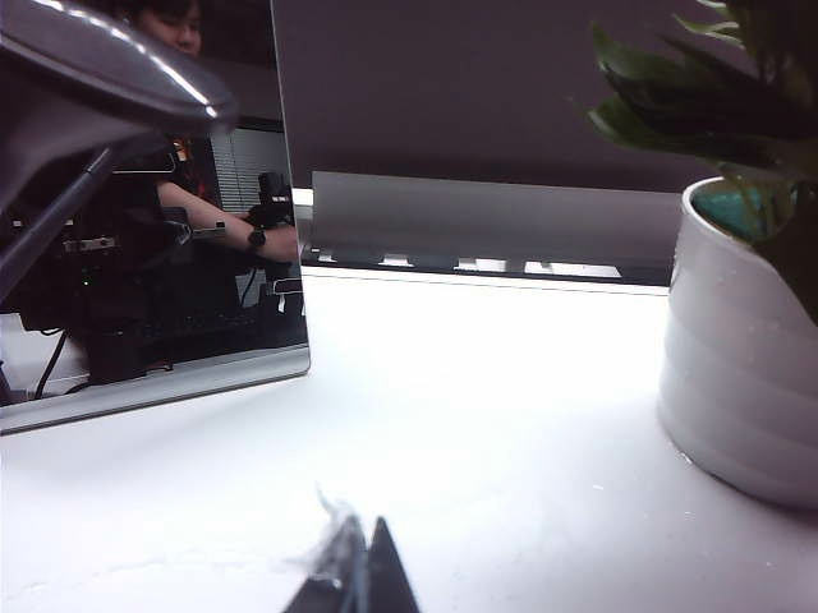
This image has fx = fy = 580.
- How far laterally do the gripper fingers have to travel to be aligned with the potted plant at (741, 370)? A rough figure will do.
- right: 16 centimeters
- Distance from the jaw tips to the potted plant at (741, 370) along the approach axis? A rough figure will do.
- 16 centimeters
